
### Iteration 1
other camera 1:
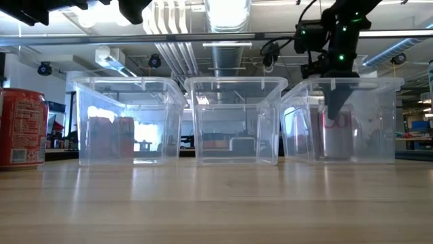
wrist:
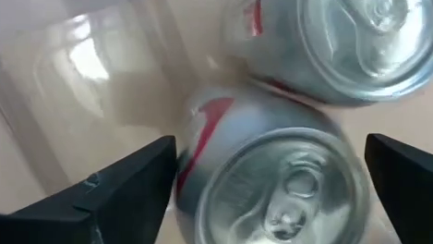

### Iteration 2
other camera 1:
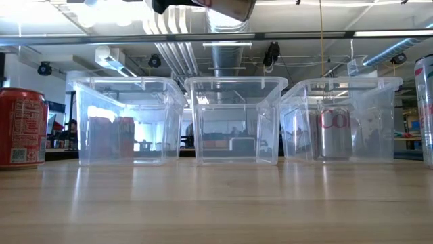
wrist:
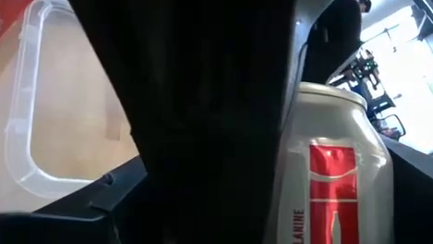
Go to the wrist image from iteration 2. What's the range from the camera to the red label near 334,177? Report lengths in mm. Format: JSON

{"result_mm": 73}

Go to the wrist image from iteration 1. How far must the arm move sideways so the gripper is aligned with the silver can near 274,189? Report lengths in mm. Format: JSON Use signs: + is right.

{"right_mm": -3}

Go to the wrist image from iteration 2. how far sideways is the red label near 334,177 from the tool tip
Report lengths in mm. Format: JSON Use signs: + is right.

{"right_mm": 10}

